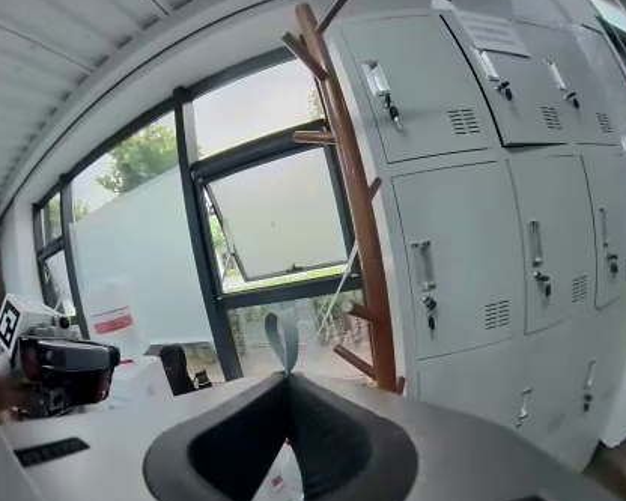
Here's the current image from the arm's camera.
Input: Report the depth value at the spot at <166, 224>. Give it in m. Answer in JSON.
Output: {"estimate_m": 1.417}
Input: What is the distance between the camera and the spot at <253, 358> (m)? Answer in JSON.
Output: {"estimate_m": 1.442}
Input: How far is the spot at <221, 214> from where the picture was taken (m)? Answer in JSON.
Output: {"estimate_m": 1.506}
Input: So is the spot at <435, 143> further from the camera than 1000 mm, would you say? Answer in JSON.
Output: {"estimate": false}
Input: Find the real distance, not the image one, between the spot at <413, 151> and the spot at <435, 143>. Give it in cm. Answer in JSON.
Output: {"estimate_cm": 6.0}
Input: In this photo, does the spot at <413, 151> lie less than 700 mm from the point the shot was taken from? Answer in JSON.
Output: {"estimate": true}
